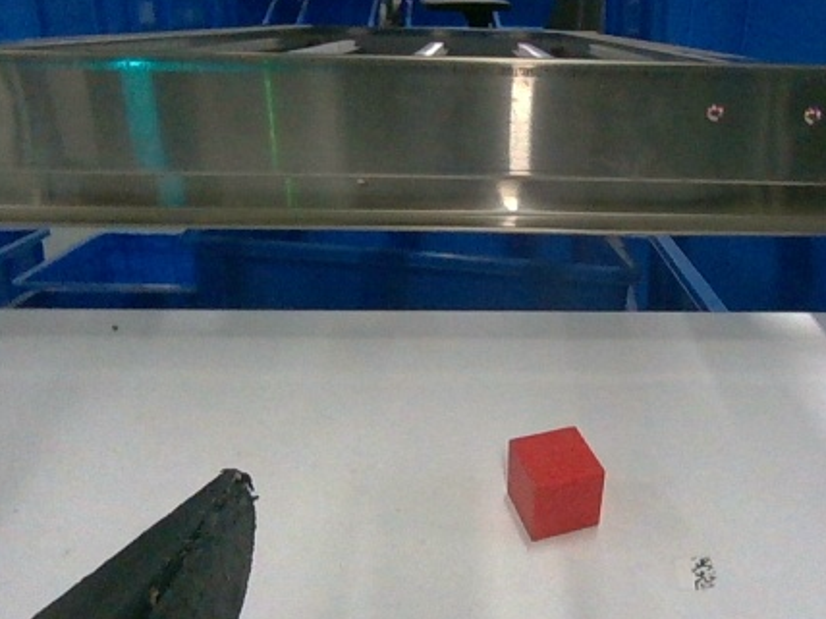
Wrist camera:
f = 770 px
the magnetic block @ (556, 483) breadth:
51 mm.
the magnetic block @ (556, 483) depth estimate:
352 mm.
